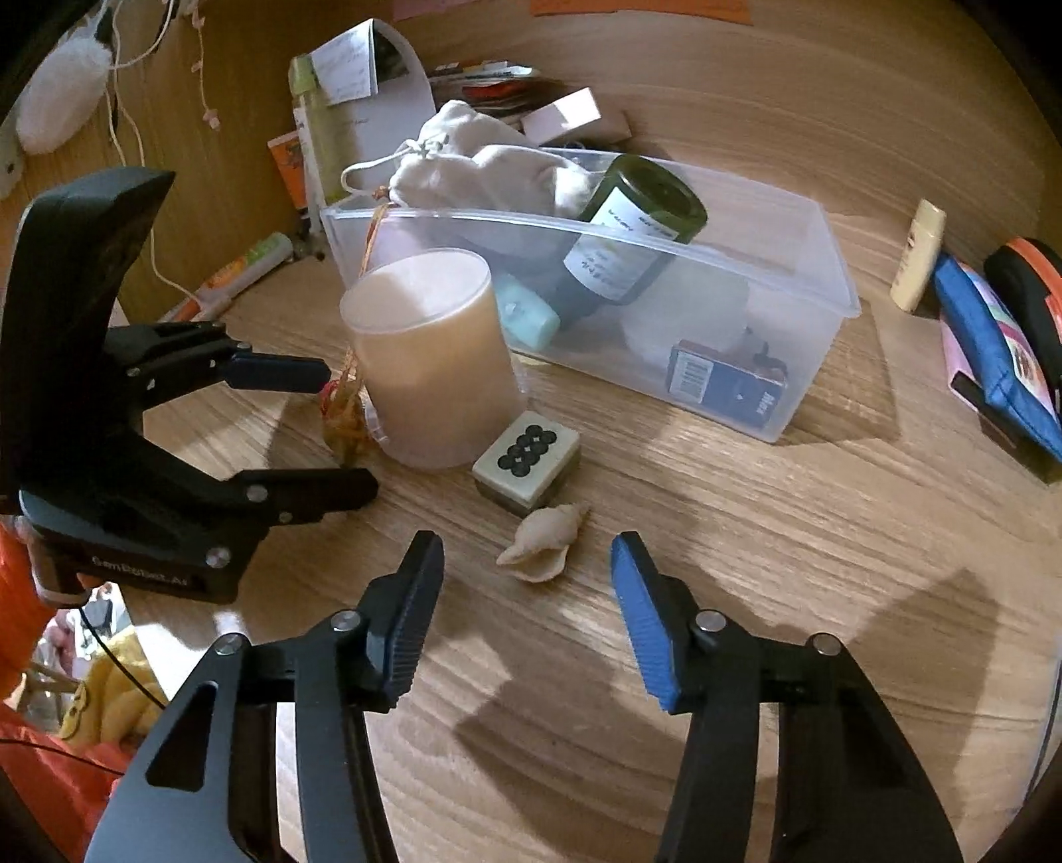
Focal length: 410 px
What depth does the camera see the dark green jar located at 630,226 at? 12.1 centimetres
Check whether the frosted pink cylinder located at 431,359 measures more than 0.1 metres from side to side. no
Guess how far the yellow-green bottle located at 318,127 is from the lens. 26.6 centimetres
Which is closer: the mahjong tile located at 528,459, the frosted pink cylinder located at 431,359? the frosted pink cylinder
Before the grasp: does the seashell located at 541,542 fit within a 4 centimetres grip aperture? yes
